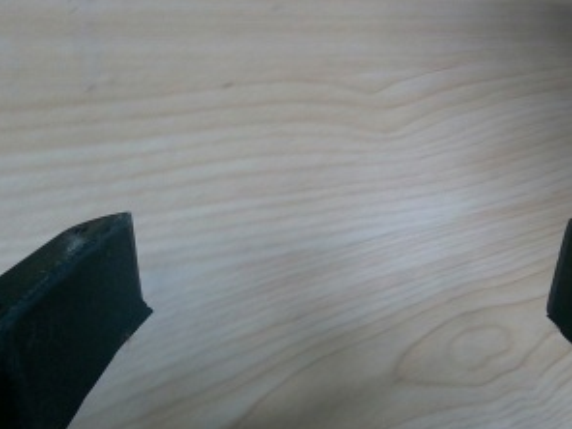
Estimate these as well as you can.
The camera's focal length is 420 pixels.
### Less than 400 mm between the lens and the point at [565, 74]? (yes/no)
Yes.

### So how far away from us is the point at [373, 132] in this picture (mm)?
182

### does the point at [12, 147] exceed 90 mm in distance from the camera
(yes/no)
Yes.

### how far away is the point at [408, 428] from the camera in this shot
Report lengths in mm.
118

### Report the point-to-point distance between the point at [12, 147] and the point at [408, 428]. Report lengths in mm.
159

### If I'm looking through this camera, how far away is the point at [140, 14] (mm)?
203

### Range to the point at [114, 163] (mm)?
154

